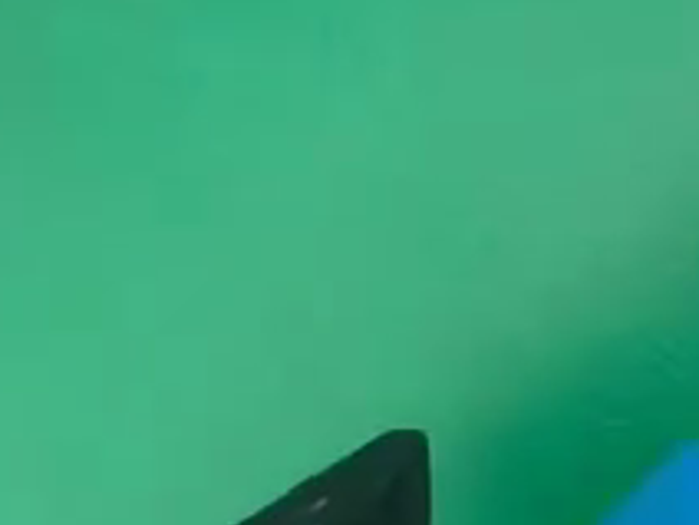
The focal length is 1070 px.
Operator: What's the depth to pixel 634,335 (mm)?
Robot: approx. 119 millimeters
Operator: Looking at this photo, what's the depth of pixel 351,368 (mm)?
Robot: approx. 133 millimeters
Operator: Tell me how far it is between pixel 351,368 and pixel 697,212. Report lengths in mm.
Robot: approx. 46 millimeters
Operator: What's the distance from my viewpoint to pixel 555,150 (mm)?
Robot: approx. 123 millimeters
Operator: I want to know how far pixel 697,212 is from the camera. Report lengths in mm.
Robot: approx. 116 millimeters
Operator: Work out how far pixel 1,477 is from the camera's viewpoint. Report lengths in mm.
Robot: approx. 151 millimeters
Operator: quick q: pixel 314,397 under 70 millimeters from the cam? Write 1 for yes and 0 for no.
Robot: 0
